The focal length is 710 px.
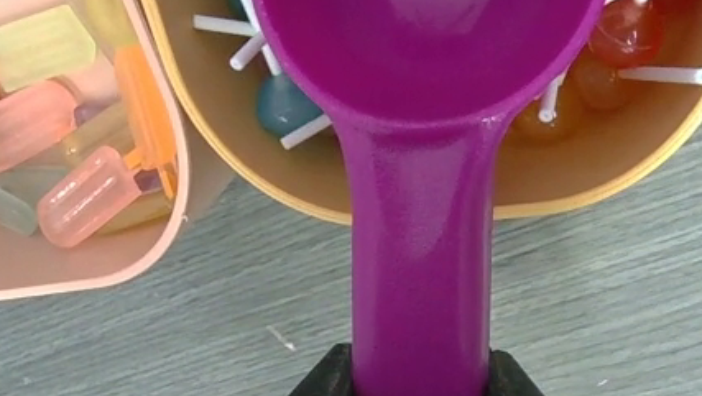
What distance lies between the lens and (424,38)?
120 millimetres

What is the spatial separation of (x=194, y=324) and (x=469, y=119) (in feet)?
0.457

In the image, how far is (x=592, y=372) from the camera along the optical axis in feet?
0.616

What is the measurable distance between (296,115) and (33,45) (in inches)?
3.06

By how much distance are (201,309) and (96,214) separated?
49 millimetres

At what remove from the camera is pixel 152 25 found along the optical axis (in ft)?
0.444

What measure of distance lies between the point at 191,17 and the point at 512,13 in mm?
62

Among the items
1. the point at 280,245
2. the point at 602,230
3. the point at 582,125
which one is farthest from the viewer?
the point at 280,245

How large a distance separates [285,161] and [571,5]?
6.4cm

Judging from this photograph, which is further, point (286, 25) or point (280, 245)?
point (280, 245)

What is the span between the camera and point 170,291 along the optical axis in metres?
0.218

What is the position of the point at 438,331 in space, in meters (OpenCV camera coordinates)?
(0.014, 0.021, 0.111)

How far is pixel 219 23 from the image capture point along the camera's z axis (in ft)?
0.479

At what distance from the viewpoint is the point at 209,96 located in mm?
143

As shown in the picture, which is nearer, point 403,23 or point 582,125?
point 403,23

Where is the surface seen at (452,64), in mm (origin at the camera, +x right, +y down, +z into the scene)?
(17, -21, 117)

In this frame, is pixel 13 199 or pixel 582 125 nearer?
pixel 582 125

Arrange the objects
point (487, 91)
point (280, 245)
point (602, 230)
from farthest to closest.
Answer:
point (280, 245), point (602, 230), point (487, 91)

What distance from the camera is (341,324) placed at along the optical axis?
20.5 centimetres

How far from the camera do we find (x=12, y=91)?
194mm

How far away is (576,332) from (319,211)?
0.287 ft

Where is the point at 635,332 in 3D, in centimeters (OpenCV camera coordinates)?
(7.6, 3.6, 18.0)

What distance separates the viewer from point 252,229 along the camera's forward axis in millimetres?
201
